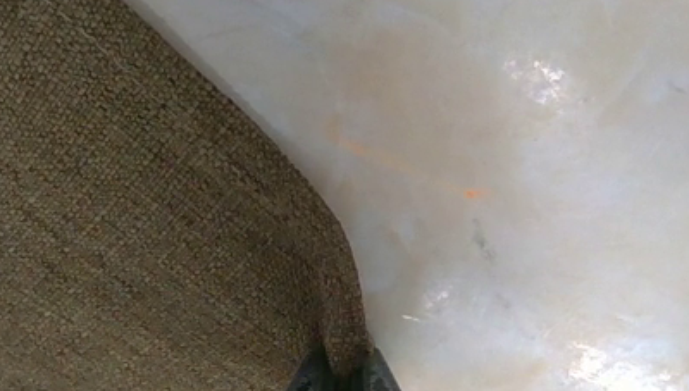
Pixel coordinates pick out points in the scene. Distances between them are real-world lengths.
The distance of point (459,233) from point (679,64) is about 0.04 m.
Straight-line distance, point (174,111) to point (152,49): 0.01 m.
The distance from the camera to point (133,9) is 0.11 m.
